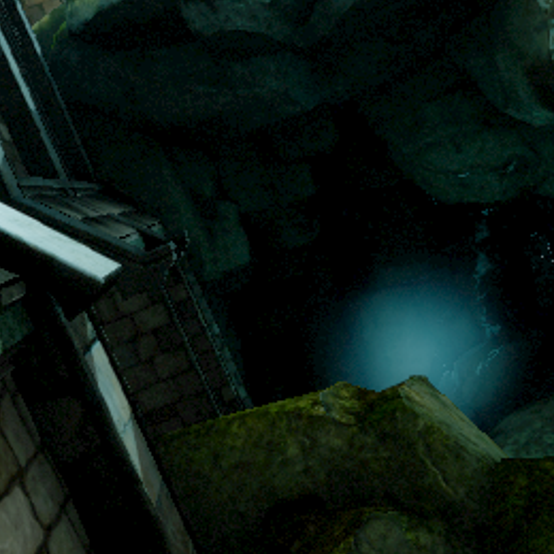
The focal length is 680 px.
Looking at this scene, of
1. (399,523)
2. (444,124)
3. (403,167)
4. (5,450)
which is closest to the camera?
(5,450)

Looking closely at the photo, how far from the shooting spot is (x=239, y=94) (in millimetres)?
14277

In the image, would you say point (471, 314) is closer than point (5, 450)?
No

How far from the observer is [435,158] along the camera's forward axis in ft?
57.0

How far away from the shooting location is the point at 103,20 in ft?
45.1

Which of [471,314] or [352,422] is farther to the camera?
[471,314]

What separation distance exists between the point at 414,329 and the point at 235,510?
21923 mm

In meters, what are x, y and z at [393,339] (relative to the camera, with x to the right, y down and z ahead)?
(4.58, 2.30, 25.96)

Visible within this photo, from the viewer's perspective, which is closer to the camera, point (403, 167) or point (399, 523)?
point (399, 523)

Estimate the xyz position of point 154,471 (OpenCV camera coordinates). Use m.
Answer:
(-0.72, 1.21, 4.75)

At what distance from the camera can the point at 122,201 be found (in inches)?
622

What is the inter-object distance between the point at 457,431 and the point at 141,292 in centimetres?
480

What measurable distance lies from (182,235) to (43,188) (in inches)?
94.1

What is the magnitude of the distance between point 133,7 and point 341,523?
36.9ft

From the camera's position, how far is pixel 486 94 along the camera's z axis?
14.8 meters

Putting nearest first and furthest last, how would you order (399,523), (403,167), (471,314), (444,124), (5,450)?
1. (5,450)
2. (399,523)
3. (444,124)
4. (403,167)
5. (471,314)

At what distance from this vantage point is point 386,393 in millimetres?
6256

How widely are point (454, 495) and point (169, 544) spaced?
233cm

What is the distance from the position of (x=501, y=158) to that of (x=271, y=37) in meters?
6.77

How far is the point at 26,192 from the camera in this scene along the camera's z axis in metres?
9.98

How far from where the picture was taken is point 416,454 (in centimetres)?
557

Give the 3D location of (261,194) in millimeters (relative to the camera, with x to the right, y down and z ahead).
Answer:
(-284, -2220, 18077)

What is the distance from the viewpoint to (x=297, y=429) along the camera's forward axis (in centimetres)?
565
